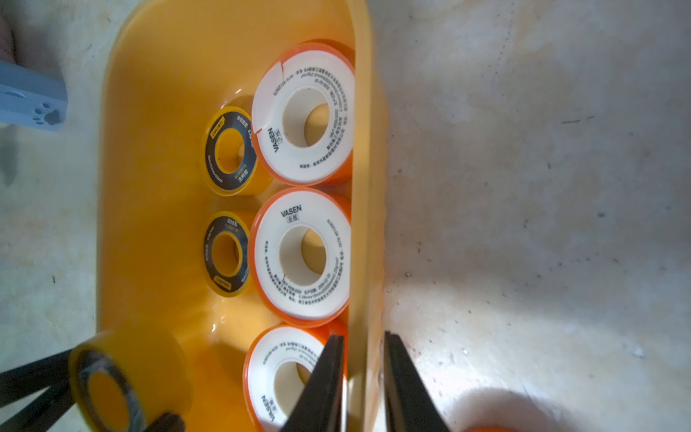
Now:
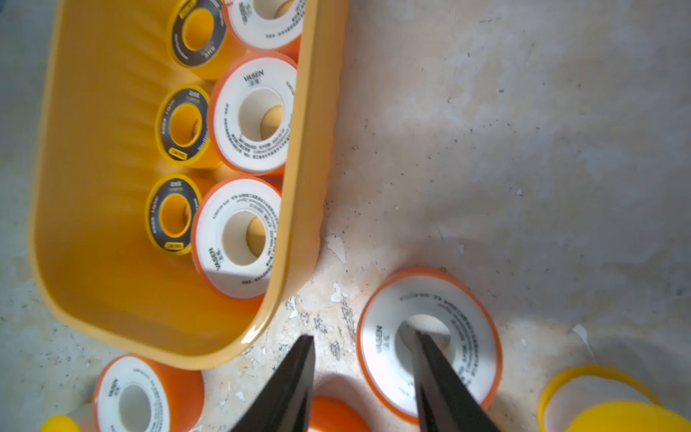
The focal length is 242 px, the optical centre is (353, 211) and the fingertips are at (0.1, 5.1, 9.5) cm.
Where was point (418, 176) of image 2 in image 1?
[490, 316]
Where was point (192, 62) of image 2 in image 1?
[226, 185]
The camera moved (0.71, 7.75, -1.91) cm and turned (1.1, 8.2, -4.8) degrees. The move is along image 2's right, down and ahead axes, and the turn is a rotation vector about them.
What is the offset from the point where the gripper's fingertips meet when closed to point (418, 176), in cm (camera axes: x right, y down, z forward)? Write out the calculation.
In image 1: (490, 316)
Lens distortion: small
Corrected for the turn = (490, 316) rotated by (-1.1, -8.2, 4.8) degrees = (440, 324)
Shift in y = 324 − 176 = 148 px
Pixels from centre = 324 − 211 = 113 px
Depth = (focal length × move down − pixels from centre × move ahead) / shift = (242 × 7.75 − 113 × (-1.91)) / 148 = (1875.5 − (-215.83)) / 148 = 2091.33 / 148 = 14.1 cm
Right of the camera ≈ 3.8 cm
Down from the camera ≈ -1.9 cm
Offset = (right, down, depth) − fingertips = (3.8, -1.9, 14.1) − (0.1, 5.1, 9.5) = (3.7, -7.0, 4.6) cm
Would the fingertips close on that exact spot? no
